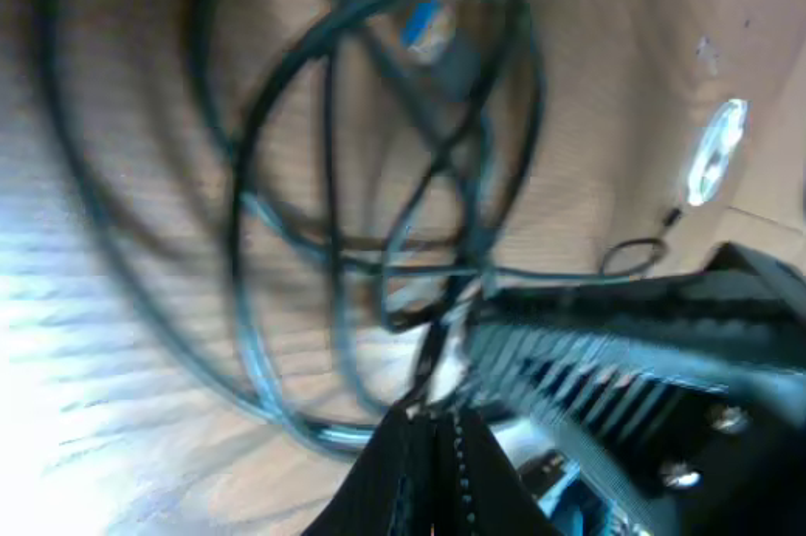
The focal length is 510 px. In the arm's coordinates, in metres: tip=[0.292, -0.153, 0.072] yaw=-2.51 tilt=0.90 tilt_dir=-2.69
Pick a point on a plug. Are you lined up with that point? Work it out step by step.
Plug: at (428, 30)
Going straight down, the gripper lands at: (200, 273)
Error right in the image ≈ 0.092 m
Error up in the image ≈ 0.051 m
Image right, in the arm's axes = (cos(yaw), sin(yaw)) = (cos(-2.51), sin(-2.51)) = (-0.807, -0.590)
Image up, in the arm's axes = (-sin(yaw), cos(yaw)) = (0.590, -0.807)
Move = error right · image right + error up · image up = 0.092 · (-0.807, -0.590) + 0.051 · (0.590, -0.807) = (-0.044, -0.095) m
New position = tip + move = (0.292, -0.153) + (-0.044, -0.095) = (0.248, -0.248) m
Length of the move = √((-0.044)² + (-0.095)²) = 0.105 m
Lined up (within 0.02 m)? 0.105 ≥ 0.02, so no
